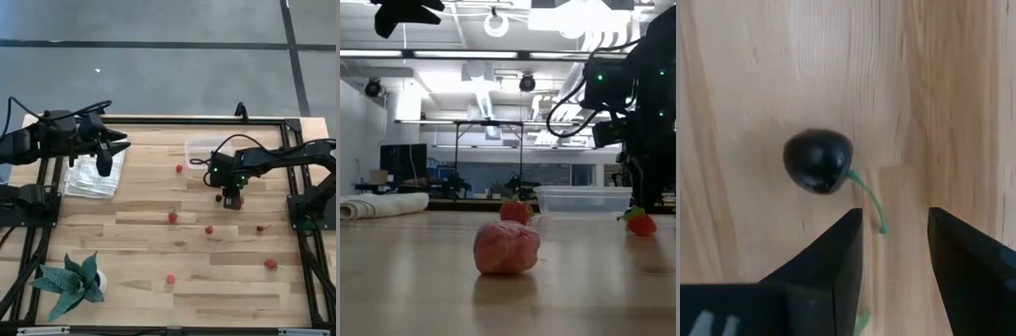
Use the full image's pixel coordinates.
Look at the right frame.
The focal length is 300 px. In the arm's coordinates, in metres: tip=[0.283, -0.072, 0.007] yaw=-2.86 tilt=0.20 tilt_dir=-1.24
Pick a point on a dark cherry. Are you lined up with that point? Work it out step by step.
Dark cherry: pixel (818, 160)
Going straight down, the gripper lands at: (895, 207)
Gap right in the picture ≈ -0.029 m
Gap up in the picture ≈ 0.021 m
Picture right, in the arm's axes = (cos(yaw), sin(yaw)) = (cos(-2.86), sin(-2.86)) = (-0.961, -0.278)
Picture up, in the arm's axes = (-sin(yaw), cos(yaw)) = (0.278, -0.961)
Move = gap right × picture right + gap up × picture up = -0.029 × (-0.961, -0.278) + 0.021 × (0.278, -0.961) = (0.034, -0.012) m
New position = tip + move = (0.283, -0.072) + (0.034, -0.012) = (0.317, -0.084) m
Distance to move = √(0.034² + (-0.012)²) = 0.036 m
Lined up (within 0.02 m)? 0.036 ≥ 0.02, so no
